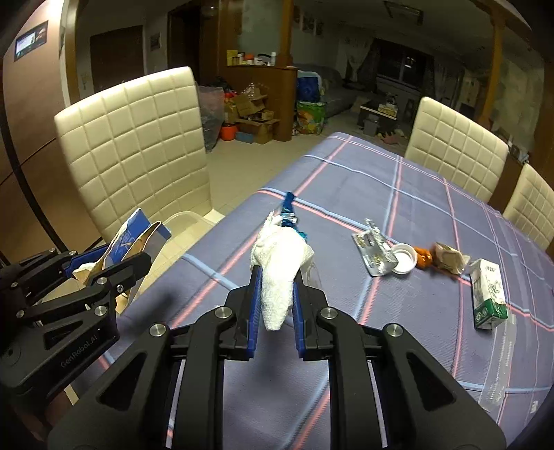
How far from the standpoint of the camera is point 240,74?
2.030 m

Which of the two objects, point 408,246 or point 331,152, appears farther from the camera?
point 331,152

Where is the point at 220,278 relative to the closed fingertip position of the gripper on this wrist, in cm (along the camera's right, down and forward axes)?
(-6.4, 2.7, 9.8)

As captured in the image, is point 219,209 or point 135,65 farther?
point 135,65

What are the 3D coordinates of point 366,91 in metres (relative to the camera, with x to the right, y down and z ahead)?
(2.363, -3.428, 4.507)

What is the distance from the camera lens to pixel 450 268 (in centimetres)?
23.2

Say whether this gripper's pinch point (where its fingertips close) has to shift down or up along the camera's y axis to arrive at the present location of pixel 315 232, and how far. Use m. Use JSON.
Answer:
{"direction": "up", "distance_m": 0.022}

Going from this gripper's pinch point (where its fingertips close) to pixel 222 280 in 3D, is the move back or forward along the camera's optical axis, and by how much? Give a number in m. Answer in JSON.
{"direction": "forward", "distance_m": 0.096}

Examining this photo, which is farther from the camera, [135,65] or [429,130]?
[135,65]

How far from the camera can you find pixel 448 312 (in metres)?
0.194

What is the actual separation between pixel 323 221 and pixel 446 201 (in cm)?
34.0

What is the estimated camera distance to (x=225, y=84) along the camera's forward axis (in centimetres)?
210.7

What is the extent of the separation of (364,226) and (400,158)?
36.1 centimetres

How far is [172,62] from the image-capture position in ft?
7.782

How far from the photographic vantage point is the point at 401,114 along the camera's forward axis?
14.005 ft

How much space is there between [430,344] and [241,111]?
2.431 meters

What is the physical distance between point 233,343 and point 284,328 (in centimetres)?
14.3

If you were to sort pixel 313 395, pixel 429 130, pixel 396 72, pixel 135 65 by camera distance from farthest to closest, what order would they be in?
1. pixel 396 72
2. pixel 135 65
3. pixel 429 130
4. pixel 313 395

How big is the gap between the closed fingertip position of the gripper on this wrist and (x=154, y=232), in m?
0.097

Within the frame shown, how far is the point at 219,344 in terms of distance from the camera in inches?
2.50

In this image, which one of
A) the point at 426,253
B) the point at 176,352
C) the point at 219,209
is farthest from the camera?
the point at 219,209

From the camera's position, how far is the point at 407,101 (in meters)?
4.252

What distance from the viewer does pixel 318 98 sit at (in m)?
2.426

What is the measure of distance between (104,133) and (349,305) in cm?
56.5

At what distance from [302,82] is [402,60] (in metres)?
4.017

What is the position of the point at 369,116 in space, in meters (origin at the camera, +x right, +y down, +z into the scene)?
(1.413, -1.602, 2.751)

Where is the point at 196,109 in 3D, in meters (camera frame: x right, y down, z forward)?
(-0.222, -0.312, 0.502)
